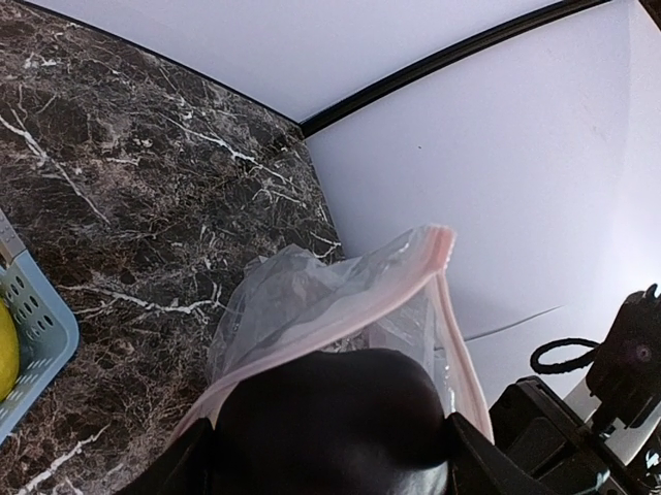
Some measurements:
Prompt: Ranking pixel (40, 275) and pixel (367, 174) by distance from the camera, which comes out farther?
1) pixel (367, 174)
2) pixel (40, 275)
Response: 1

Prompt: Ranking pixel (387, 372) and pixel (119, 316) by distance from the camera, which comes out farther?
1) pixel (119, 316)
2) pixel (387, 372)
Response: 1

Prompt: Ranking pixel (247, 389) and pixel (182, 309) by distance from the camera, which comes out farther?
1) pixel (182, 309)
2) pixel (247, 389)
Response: 1

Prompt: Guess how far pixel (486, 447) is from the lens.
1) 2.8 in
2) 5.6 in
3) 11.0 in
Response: 1

